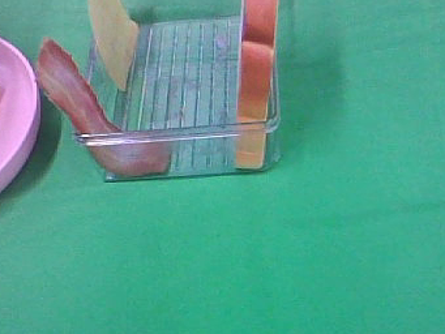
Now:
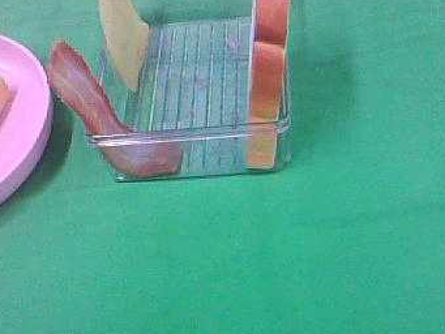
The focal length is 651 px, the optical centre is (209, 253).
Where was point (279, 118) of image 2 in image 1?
[268, 117]
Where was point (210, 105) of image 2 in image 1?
[199, 104]
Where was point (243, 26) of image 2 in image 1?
[232, 26]
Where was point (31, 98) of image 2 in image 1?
[19, 97]
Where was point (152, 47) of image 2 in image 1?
[141, 46]
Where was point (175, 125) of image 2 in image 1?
[164, 125]
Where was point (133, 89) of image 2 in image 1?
[122, 88]
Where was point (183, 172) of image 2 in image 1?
[172, 172]
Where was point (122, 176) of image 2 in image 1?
[110, 176]
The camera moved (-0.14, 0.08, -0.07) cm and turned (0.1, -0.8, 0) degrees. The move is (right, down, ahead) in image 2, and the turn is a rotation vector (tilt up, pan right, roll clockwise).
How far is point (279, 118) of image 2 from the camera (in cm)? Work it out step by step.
In image 1: (268, 117)
Lens distortion: small
Without the rotation = (268, 117) rotated by (-0.1, 0.8, 0) degrees = (277, 118)
Parallax in x = 277 - 279 = -2 px, too small to triangulate
Estimated depth ≈ 39.2 cm
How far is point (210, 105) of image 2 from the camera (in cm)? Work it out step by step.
In image 1: (199, 104)
Lens distortion: small
Without the rotation = (199, 104) rotated by (-0.1, 0.8, 0) degrees = (208, 105)
Parallax in x = 208 - 210 = -2 px, too small to triangulate
Estimated depth ≈ 47.3 cm
